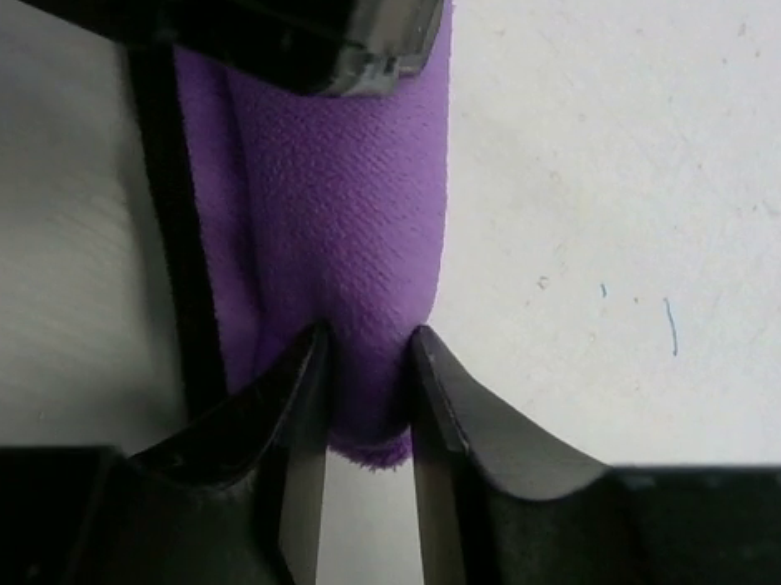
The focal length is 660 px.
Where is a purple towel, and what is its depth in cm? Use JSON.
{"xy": [318, 190], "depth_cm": 13.5}
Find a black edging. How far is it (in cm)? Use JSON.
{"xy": [152, 65], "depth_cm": 14.9}
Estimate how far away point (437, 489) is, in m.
0.095
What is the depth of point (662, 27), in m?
0.250
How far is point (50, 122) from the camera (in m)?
0.138
